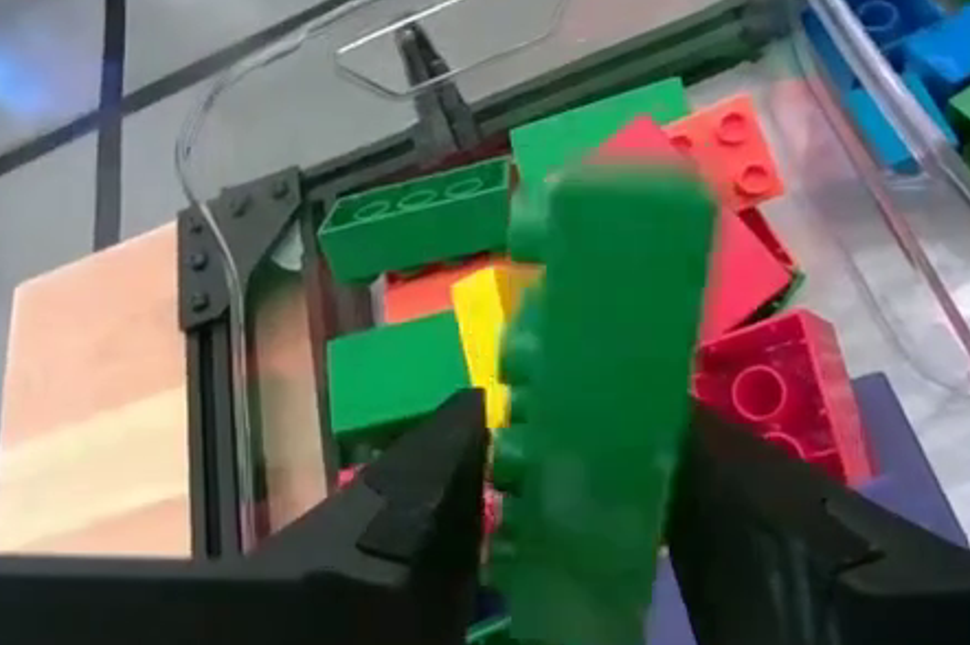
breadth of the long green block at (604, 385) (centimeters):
2
